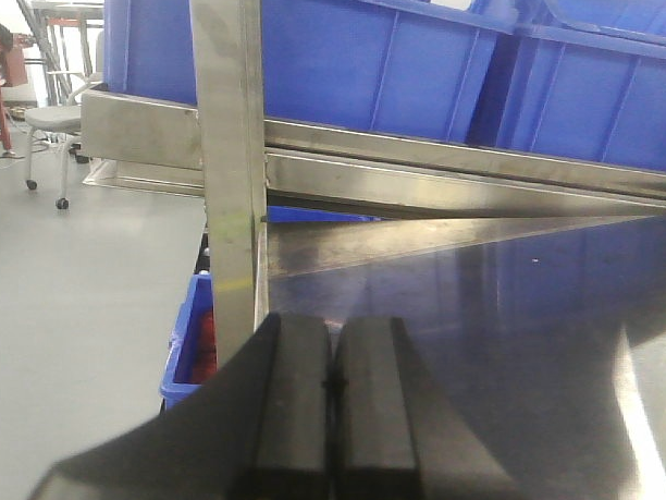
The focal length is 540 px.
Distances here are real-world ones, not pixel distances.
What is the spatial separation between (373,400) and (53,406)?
1.58 metres

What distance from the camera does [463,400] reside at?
0.33 m

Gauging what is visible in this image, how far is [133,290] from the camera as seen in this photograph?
2062mm

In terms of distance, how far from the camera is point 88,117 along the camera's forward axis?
1.848 feet

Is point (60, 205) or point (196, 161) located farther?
point (60, 205)

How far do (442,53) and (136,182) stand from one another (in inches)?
15.38

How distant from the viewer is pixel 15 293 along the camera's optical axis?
6.406ft

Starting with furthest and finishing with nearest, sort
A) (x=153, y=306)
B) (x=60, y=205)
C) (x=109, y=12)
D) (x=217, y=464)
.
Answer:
(x=60, y=205) > (x=153, y=306) > (x=109, y=12) > (x=217, y=464)

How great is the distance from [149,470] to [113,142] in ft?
1.89

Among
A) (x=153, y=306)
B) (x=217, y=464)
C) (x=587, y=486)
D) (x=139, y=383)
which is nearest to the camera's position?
(x=217, y=464)

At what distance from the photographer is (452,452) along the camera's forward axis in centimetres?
7.3

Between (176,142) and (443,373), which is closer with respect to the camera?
(443,373)

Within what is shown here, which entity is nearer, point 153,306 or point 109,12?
point 109,12

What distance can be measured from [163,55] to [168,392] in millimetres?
520

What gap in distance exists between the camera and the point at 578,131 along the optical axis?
2.249ft

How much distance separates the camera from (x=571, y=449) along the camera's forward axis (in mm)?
300

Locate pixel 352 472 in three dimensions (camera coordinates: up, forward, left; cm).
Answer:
(-2.9, 7.2, -0.2)

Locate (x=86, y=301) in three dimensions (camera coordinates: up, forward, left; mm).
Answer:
(-187, 1973, 904)

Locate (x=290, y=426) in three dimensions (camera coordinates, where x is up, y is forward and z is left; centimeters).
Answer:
(-2.5, 7.9, 0.6)

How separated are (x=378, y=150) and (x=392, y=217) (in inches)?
3.13

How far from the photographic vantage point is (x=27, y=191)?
10.562ft

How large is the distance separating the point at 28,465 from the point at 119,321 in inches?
25.47

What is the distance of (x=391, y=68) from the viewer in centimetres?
64.2
